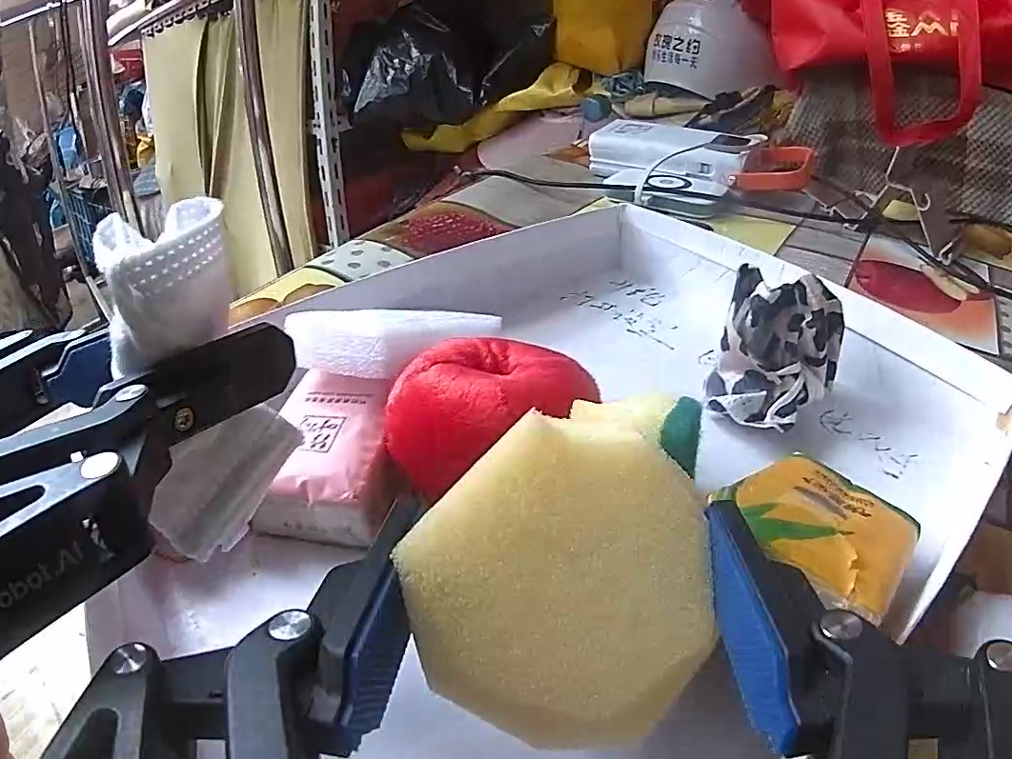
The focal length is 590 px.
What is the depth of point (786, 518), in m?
0.137
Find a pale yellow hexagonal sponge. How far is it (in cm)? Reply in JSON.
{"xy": [559, 576], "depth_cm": 9.9}
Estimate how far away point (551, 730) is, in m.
0.092
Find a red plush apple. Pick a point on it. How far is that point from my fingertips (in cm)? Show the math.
Where the fingertips would meet: at (570, 522), depth ≈ 12.9 cm
Red plush apple: at (464, 390), depth ≈ 17.5 cm
Ahead = object depth − fingertip depth = 17.5 − 12.9 = 4.6 cm
Right of the fingertips ≈ -3.1 cm
Down from the fingertips ≈ -2.7 cm
Total distance = √(ahead² + right² + down²) = √(4.6² + (-3.1)² + (-2.7)²) = 6.2 cm
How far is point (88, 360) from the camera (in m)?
0.117
